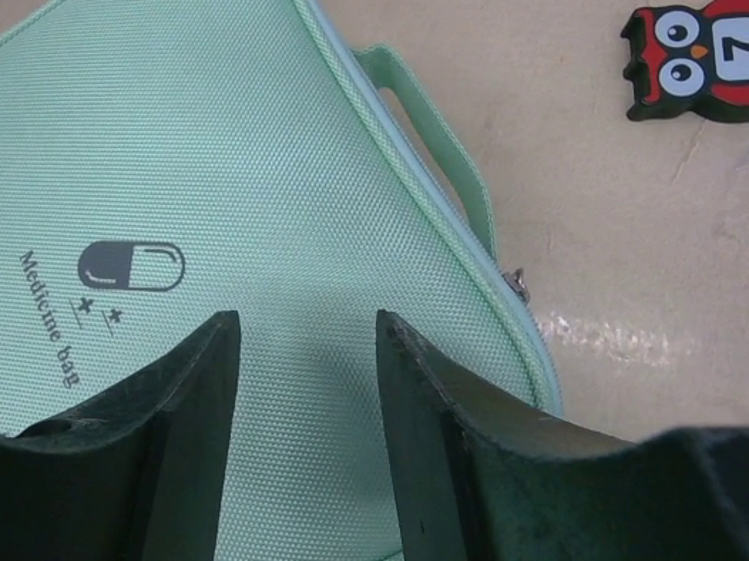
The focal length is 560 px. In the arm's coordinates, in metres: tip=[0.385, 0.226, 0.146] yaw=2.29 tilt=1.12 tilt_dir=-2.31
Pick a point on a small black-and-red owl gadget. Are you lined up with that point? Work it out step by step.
Small black-and-red owl gadget: pixel (692, 56)
Going straight down, the gripper lands at: (325, 333)
Offset right in the picture ≈ 0.148 m
Offset up in the picture ≈ 0.125 m
Picture right, in the arm's axes = (cos(yaw), sin(yaw)) = (cos(2.29), sin(2.29)) = (-0.659, 0.752)
Picture up, in the arm's axes = (-sin(yaw), cos(yaw)) = (-0.752, -0.659)
Move = offset right × picture right + offset up × picture up = 0.148 × (-0.659, 0.752) + 0.125 × (-0.752, -0.659) = (-0.192, 0.029) m
Goal = tip + move = (0.385, 0.226) + (-0.192, 0.029) = (0.193, 0.255) m
Length of the move = √((-0.192)² + 0.029²) = 0.194 m
Lined up (within 0.02 m)? 0.194 ≥ 0.02, so no
